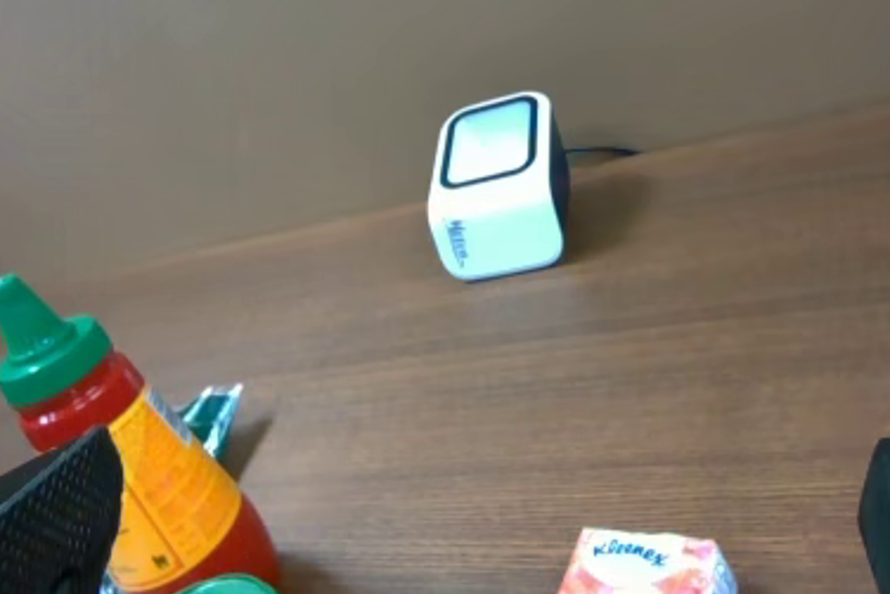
A horizontal line sweeps down the photo from the top edge. Which of the bottle @ <192, 538> or the green lid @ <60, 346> does it touch first? the green lid
Taking min over x of the image's centre point and the bottle @ <192, 538>, which would be picked, the centre or the object? the object
Quick one, camera's view: which side of the green lid is farther from the gripper, left or right? left
Where would you grab the green lid, its right or left side, to pull it out toward the nearest side edge of the image? left
